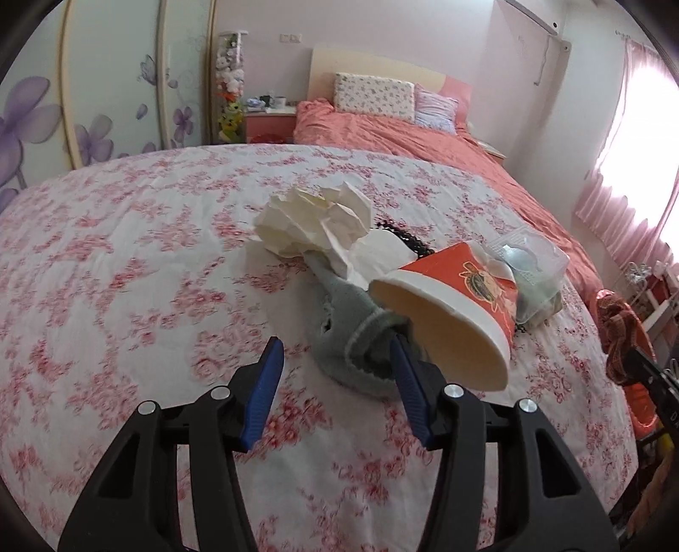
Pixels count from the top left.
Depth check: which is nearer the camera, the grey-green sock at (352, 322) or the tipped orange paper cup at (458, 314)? The tipped orange paper cup is the nearer one.
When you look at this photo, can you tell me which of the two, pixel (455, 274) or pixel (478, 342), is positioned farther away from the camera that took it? Pixel (455, 274).
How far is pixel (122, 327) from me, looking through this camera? Looks like 13.3 centimeters.
